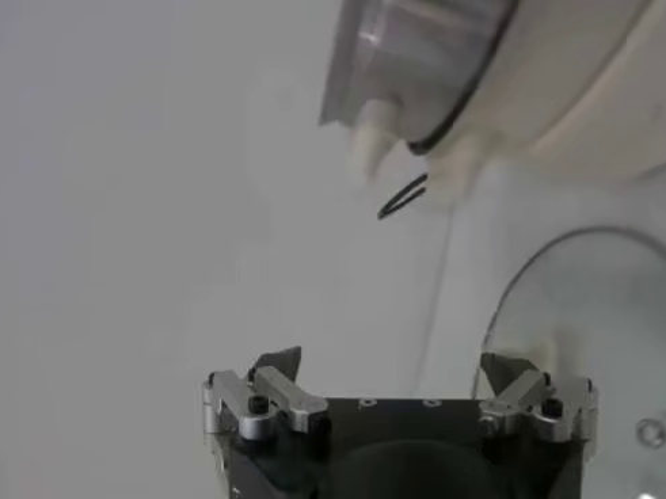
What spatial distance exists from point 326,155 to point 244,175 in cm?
10.9

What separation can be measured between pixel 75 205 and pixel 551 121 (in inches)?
21.49

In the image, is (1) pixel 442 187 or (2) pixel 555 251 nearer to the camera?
(1) pixel 442 187

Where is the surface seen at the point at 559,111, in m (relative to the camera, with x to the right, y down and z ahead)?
(0.120, -0.073, 0.227)

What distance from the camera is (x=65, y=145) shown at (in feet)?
1.85

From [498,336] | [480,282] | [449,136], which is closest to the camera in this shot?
[449,136]

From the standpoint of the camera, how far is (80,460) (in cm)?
56.5

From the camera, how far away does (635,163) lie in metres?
0.25

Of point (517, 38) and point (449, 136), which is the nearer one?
point (517, 38)

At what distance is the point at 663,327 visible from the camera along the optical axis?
0.769ft

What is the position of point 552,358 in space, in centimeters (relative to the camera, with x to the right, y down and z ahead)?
(14.4, 7.1, 28.0)

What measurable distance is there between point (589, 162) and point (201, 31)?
505 mm

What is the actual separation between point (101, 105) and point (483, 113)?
0.51m

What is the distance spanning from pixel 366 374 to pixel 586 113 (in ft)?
1.49

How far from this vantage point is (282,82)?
0.59 meters

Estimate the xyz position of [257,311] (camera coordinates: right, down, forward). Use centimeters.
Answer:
(-9.7, 8.0, 58.8)

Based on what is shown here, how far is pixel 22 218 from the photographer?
560 millimetres

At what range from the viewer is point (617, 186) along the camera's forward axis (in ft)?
0.97

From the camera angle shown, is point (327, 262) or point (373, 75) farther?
point (327, 262)

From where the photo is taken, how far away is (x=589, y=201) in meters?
0.32

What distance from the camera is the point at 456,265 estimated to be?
560 mm

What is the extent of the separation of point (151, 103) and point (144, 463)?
0.45 meters

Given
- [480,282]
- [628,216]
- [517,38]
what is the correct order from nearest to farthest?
[517,38], [628,216], [480,282]
